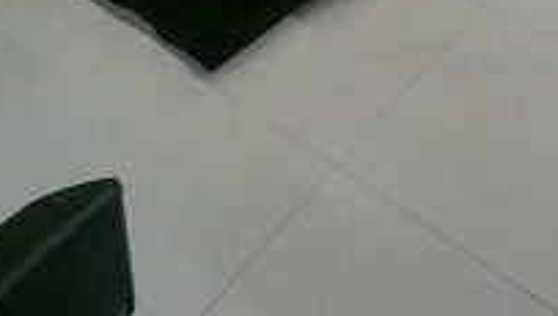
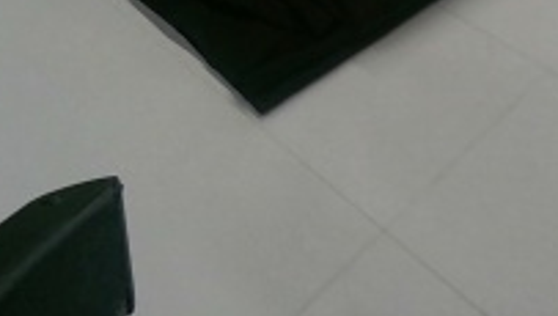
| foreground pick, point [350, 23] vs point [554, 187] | point [554, 187] |
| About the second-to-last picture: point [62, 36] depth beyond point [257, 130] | 4.3 cm |
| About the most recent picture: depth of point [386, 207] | 19.9 cm |
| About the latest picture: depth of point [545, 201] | 18.9 cm |
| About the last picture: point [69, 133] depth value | 24.0 cm |
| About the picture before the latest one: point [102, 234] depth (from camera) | 8.6 cm |
